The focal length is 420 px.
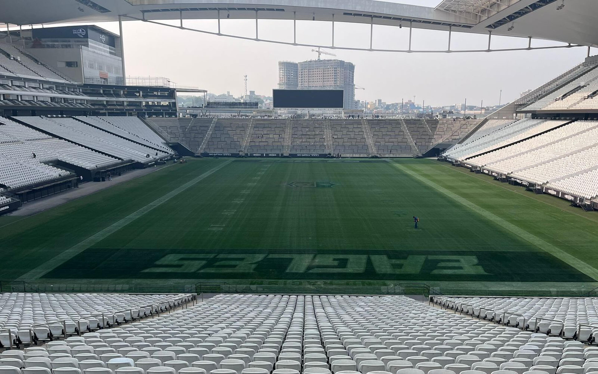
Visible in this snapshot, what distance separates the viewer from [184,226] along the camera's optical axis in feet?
102

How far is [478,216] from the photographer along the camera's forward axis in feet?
111

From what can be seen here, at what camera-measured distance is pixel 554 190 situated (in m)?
40.6

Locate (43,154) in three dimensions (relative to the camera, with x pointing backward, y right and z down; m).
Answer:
(-47.59, -29.20, -3.71)

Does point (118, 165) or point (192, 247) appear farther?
point (118, 165)

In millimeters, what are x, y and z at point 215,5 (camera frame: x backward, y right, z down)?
(-55219, -11071, -23969)

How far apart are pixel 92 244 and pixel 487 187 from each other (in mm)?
39637

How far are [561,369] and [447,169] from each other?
58.5m

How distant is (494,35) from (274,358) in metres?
65.1

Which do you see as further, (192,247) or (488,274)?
(192,247)

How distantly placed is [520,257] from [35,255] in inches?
1123

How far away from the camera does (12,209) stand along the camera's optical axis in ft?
114

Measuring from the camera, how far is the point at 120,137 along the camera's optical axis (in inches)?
2719

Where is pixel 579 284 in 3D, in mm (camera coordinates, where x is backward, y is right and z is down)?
(-20594, 13842, 4791)

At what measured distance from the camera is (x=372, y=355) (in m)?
7.21

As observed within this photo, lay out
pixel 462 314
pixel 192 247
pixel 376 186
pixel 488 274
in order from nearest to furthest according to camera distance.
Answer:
pixel 462 314 → pixel 488 274 → pixel 192 247 → pixel 376 186

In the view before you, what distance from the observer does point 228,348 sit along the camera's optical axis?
25.5 ft

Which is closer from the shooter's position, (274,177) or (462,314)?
(462,314)

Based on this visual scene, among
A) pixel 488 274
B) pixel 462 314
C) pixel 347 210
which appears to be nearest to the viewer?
pixel 462 314

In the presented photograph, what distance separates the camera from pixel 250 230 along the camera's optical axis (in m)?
30.1

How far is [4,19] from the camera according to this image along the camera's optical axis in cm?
6619

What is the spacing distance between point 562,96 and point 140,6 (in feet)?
207

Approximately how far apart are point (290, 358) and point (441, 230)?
25304mm
